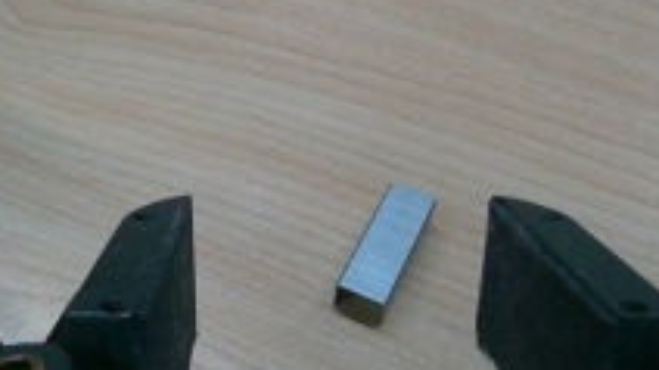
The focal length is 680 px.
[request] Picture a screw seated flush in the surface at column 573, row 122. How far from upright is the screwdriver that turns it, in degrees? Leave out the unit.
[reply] 0
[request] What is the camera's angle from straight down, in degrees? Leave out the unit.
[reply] 39
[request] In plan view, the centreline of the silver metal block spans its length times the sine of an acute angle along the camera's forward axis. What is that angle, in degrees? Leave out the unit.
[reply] 67
